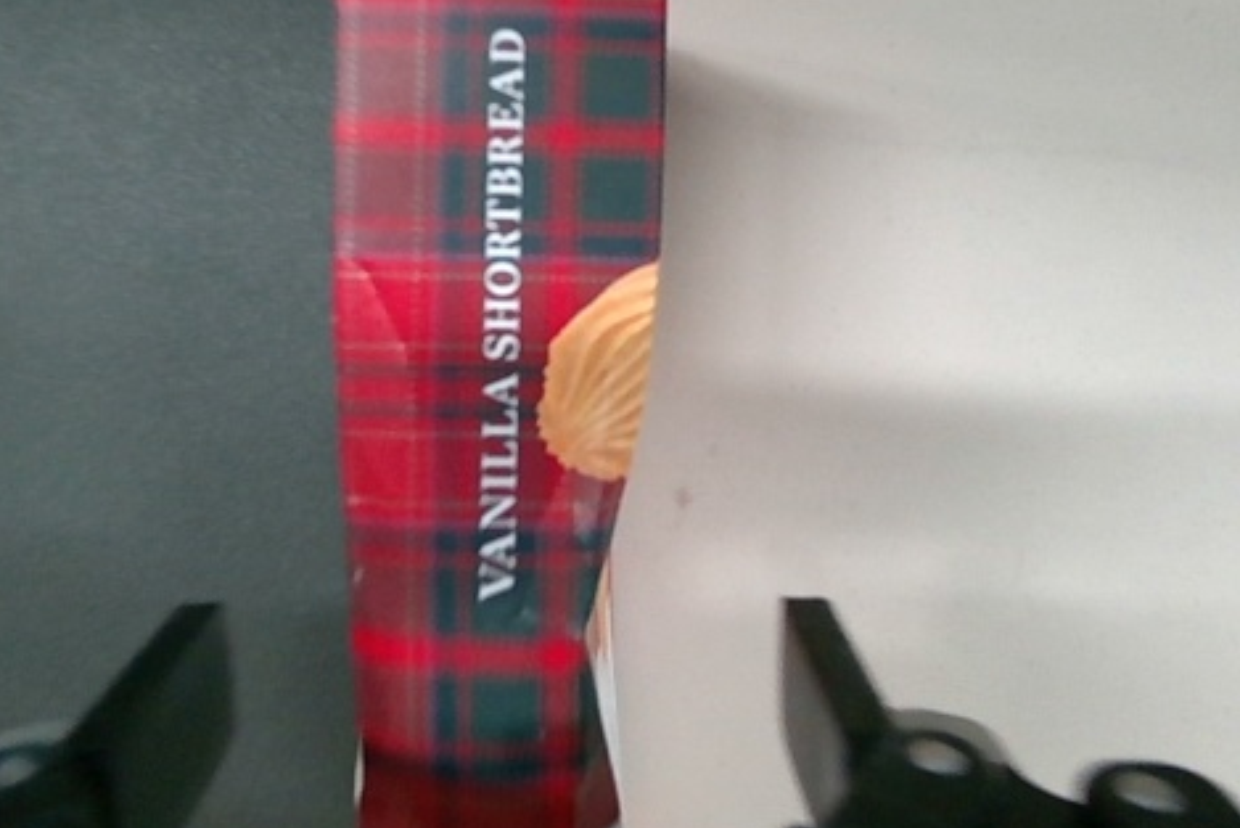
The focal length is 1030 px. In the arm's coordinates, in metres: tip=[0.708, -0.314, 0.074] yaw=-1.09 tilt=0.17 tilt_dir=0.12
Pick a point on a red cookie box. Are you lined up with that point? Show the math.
Red cookie box: pixel (487, 406)
Going straight down, the gripper lands at: (497, 614)
Offset right in the image: about 0.000 m
Offset up in the image: about 0.038 m
Image right, in the arm's axes = (cos(yaw), sin(yaw)) = (cos(-1.09), sin(-1.09)) = (0.462, -0.887)
Image up, in the arm's axes = (-sin(yaw), cos(yaw)) = (0.887, 0.462)
Move = offset right * image right + offset up * image up = 0.000 * (0.462, -0.887) + 0.038 * (0.887, 0.462) = (0.034, 0.018) m
Target = tip + move = (0.708, -0.314) + (0.034, 0.018) = (0.742, -0.296) m
Length of the move = sqrt(0.034^2 + 0.018^2) = 0.038 m
Lined up (within 0.02 m)? 0.038 >= 0.02, so no
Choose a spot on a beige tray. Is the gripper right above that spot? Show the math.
Beige tray: pixel (1040, 302)
Going straight down, the gripper lands at: (497, 614)
Offset right in the image: about 0.124 m
Offset up in the image: about 0.047 m
Image right, in the arm's axes = (cos(yaw), sin(yaw)) = (cos(-1.09), sin(-1.09)) = (0.462, -0.887)
Image up, in the arm's axes = (-sin(yaw), cos(yaw)) = (0.887, 0.462)
Move = offset right * image right + offset up * image up = 0.124 * (0.462, -0.887) + 0.047 * (0.887, 0.462) = (0.099, -0.088) m
Target = tip + move = (0.708, -0.314) + (0.099, -0.088) = (0.807, -0.402) m
Length of the move = sqrt(0.099^2 + (-0.088)^2) = 0.132 m
Lined up (within 0.02 m)? 0.132 >= 0.02, so no
